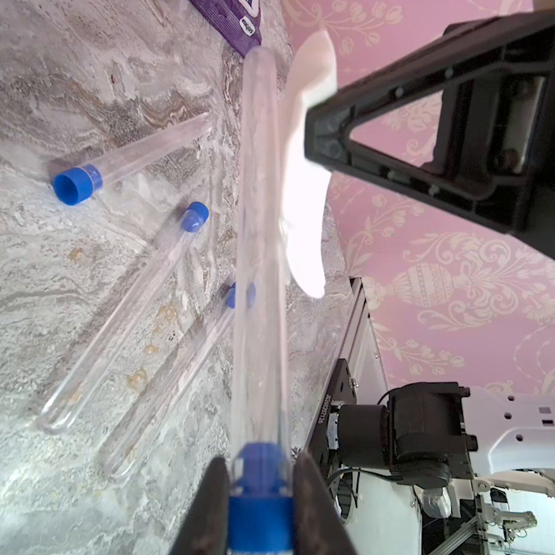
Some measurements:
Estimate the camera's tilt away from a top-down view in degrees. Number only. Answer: 65
